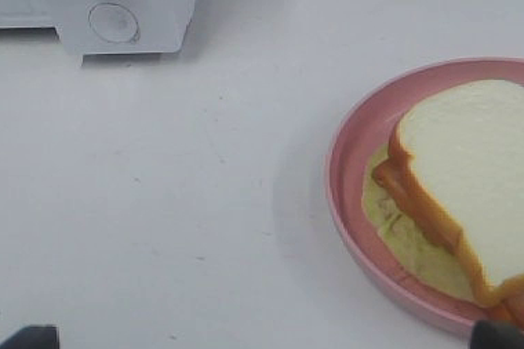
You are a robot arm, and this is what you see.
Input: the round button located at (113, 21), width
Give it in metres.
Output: Roughly 0.035 metres.
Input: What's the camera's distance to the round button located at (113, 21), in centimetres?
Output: Roughly 50.9 centimetres.
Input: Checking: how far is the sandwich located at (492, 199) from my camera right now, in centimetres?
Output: Roughly 37.0 centimetres.
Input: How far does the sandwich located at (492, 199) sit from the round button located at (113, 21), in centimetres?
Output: Roughly 30.1 centimetres.
